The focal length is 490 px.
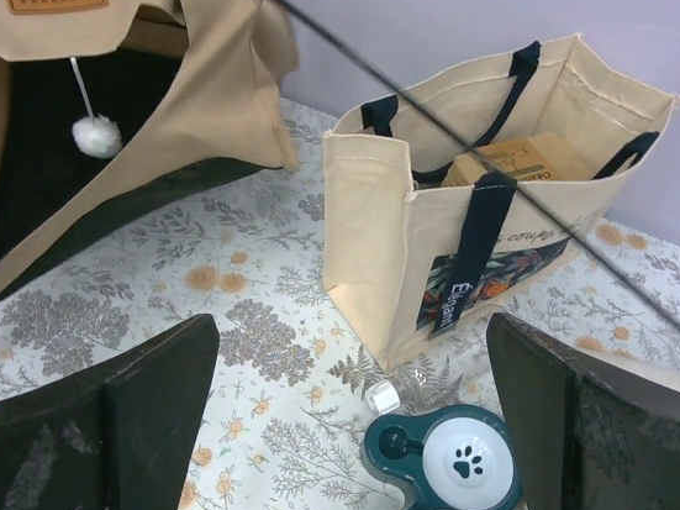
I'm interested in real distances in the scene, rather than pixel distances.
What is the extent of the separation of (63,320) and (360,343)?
35.9cm

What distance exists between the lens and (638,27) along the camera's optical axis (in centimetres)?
51.8

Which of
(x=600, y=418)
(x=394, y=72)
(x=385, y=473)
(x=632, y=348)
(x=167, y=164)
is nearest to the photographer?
(x=600, y=418)

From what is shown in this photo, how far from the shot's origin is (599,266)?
0.662 m

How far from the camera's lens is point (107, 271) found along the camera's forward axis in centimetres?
62.6

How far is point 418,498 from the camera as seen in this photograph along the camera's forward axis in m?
0.452

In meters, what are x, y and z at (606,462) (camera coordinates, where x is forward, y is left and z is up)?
(0.077, -0.044, -0.034)

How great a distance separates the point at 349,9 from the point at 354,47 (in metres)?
0.055

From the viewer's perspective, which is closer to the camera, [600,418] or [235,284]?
[600,418]

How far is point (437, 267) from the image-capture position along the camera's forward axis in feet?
1.507

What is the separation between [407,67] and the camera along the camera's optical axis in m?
0.683

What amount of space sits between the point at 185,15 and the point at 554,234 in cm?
37.9

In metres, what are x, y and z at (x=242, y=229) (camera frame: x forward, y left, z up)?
(0.673, 0.134, 0.036)

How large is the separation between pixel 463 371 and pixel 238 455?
0.885 feet

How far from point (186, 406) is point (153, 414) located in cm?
2.0

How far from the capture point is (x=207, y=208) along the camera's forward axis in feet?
2.272

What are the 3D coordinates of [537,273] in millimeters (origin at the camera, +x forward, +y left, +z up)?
(639, -265, -25)

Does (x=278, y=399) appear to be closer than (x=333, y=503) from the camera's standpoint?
No

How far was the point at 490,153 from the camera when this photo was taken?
0.552 m

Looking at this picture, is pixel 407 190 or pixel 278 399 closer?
pixel 407 190

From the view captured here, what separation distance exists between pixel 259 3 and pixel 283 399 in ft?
1.284

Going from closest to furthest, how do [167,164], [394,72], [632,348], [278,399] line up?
[167,164] < [278,399] < [632,348] < [394,72]

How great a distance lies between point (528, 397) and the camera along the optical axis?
0.112 meters
